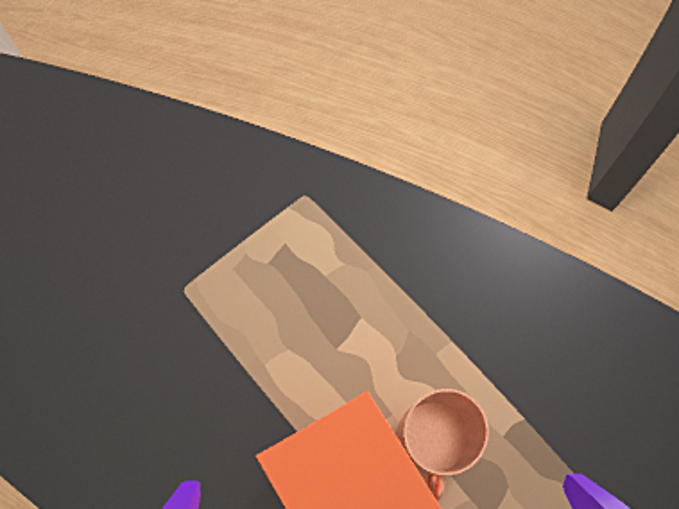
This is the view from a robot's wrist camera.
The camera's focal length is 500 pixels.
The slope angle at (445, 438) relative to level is 0 deg.
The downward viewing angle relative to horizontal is 65 deg.
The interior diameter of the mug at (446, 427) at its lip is 8.1 cm.
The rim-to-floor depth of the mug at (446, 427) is 7.2 cm.
